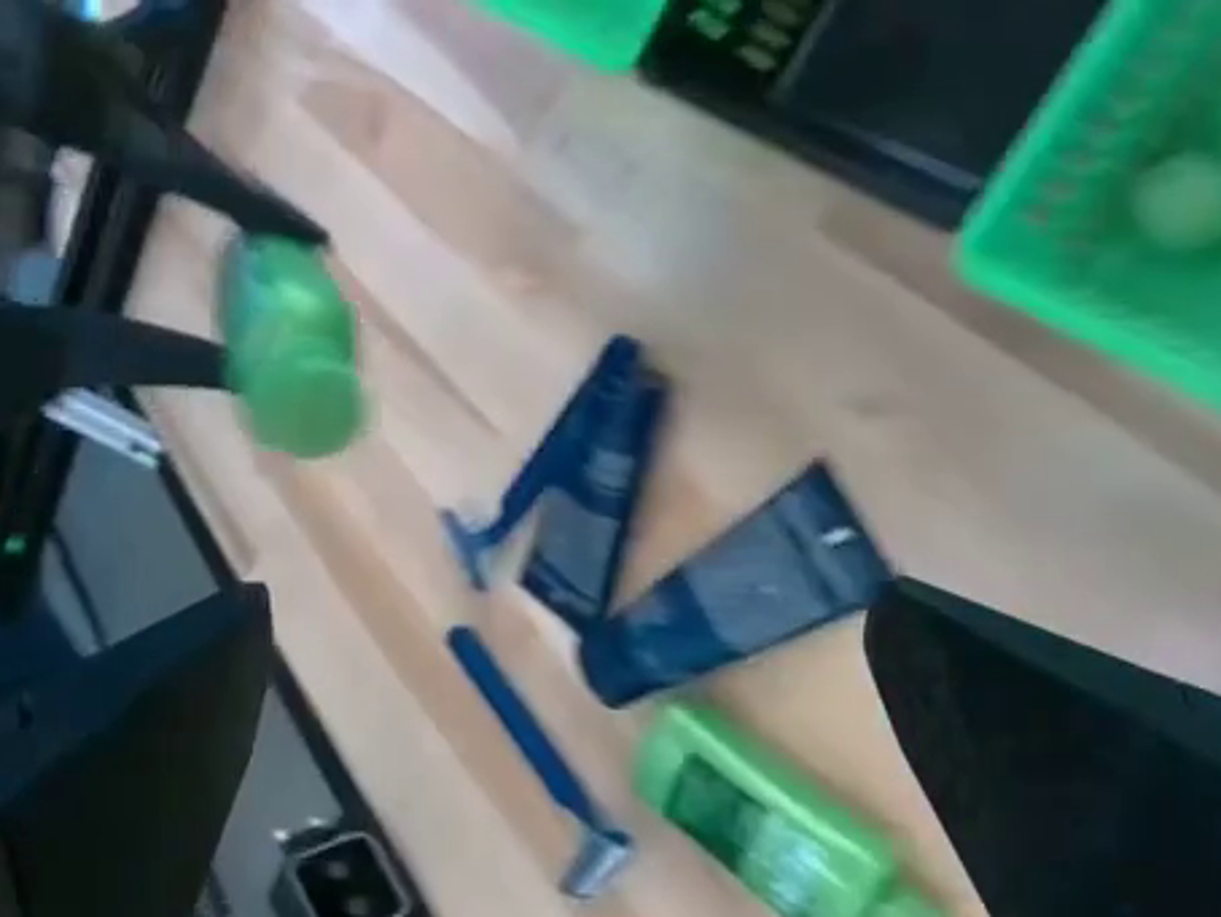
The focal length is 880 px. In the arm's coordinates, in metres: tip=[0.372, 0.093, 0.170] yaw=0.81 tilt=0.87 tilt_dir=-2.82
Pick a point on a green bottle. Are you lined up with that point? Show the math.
Green bottle: at (808, 856)
Going straight down, the gripper lands at: (1030, 554)
Gap right in the image ≈ -0.048 m
Gap up in the image ≈ -0.087 m
Image right, in the arm's axes = (cos(yaw), sin(yaw)) = (cos(0.81), sin(0.81)) = (0.689, 0.724)
Image up, in the arm's axes = (-sin(yaw), cos(yaw)) = (-0.724, 0.689)
Move = gap right · image right + gap up · image up = -0.048 · (0.689, 0.724) + (-0.087) · (-0.724, 0.689) = (0.030, -0.095) m
Goal = tip + move = (0.372, 0.093) + (0.030, -0.095) = (0.402, -0.002) m
Distance to move = √(0.030² + (-0.095)²) = 0.100 m
Lined up (within 0.02 m)? 0.100 ≥ 0.02, so no
